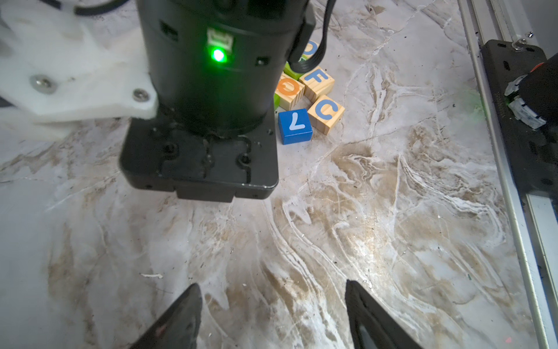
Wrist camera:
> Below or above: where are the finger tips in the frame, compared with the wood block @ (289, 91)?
below
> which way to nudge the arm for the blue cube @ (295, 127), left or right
right
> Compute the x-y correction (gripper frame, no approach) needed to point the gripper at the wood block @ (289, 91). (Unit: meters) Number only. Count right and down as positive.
(0.015, -0.073)
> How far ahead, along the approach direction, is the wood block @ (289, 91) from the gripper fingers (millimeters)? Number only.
169
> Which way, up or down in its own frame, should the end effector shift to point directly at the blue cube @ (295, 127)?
up
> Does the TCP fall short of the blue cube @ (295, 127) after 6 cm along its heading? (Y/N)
Y
